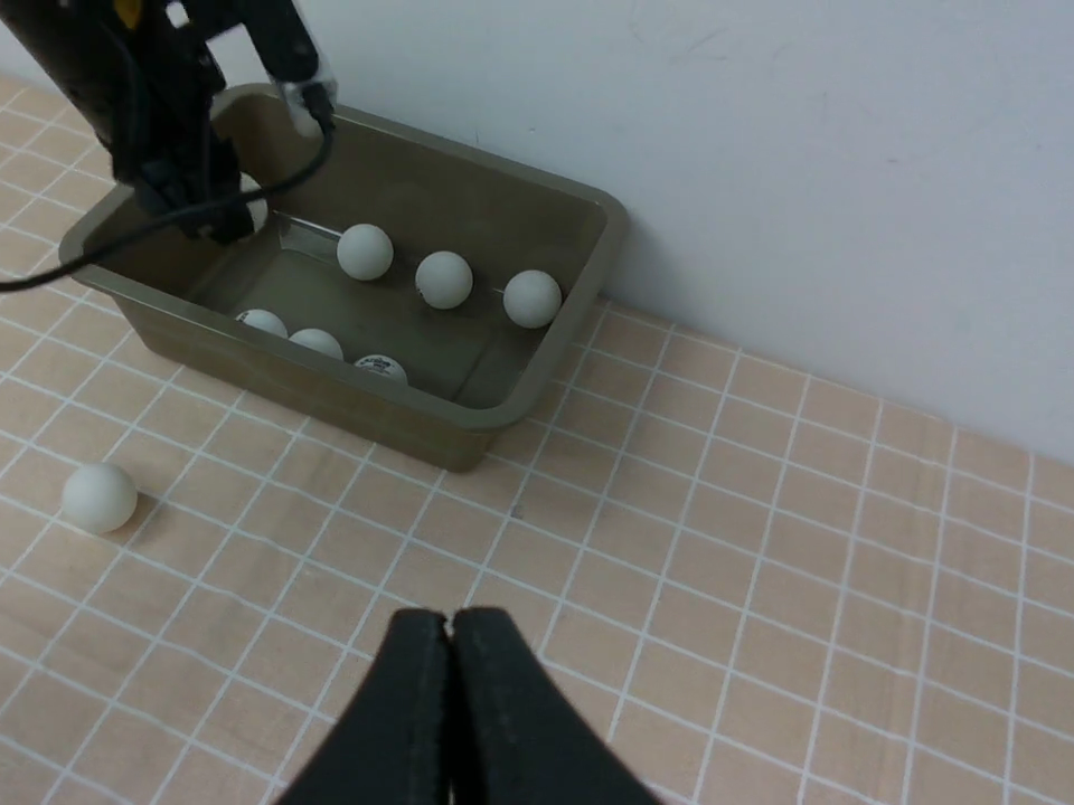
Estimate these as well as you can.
the smooth round white ball at (97, 499) physical width: 41 millimeters
the smooth round white ball at (97, 499) z-depth: 573 millimeters
